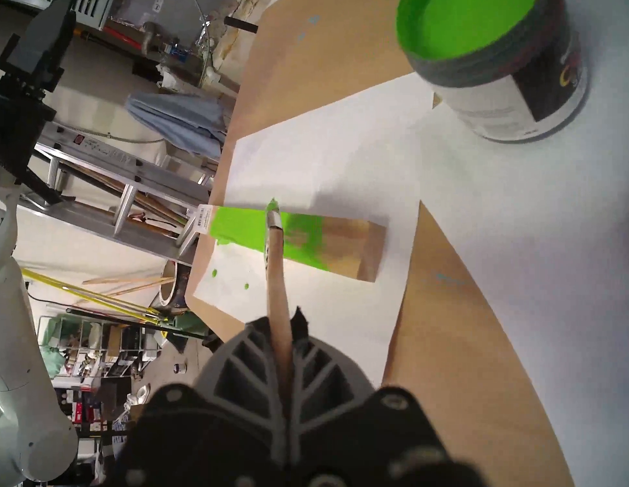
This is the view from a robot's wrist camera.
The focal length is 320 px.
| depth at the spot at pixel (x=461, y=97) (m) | 0.133 |
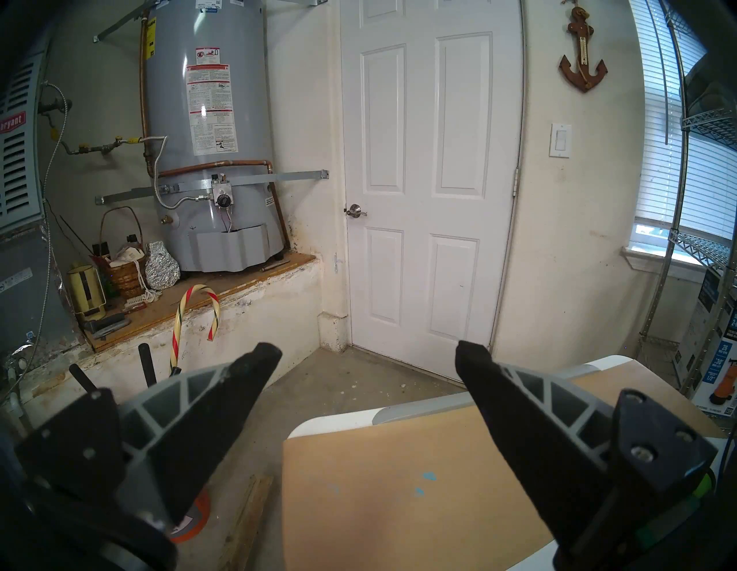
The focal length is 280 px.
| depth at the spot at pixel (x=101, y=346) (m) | 0.778 |
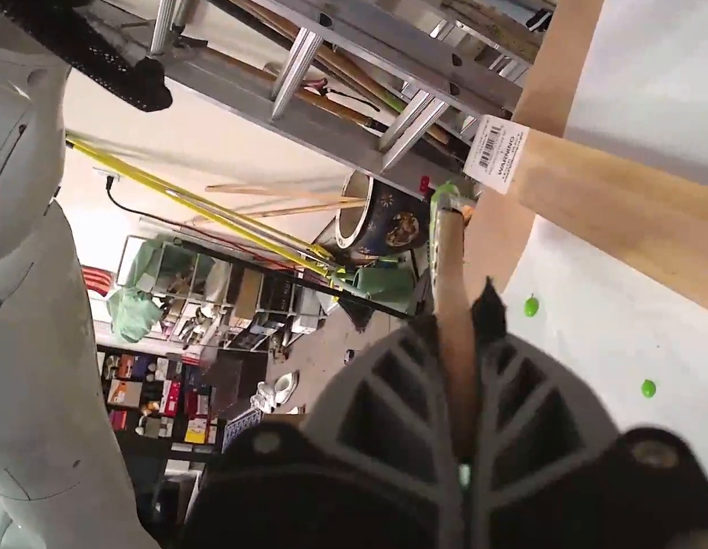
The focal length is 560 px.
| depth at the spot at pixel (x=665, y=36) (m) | 0.213 |
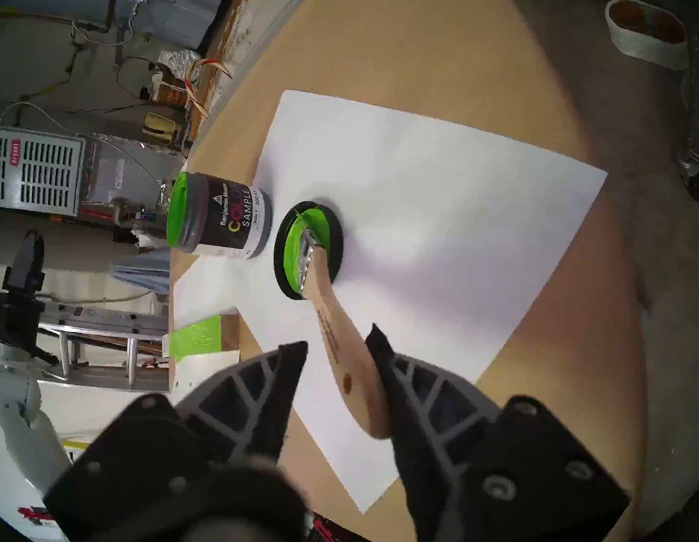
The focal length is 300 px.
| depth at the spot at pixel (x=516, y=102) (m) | 0.124 |
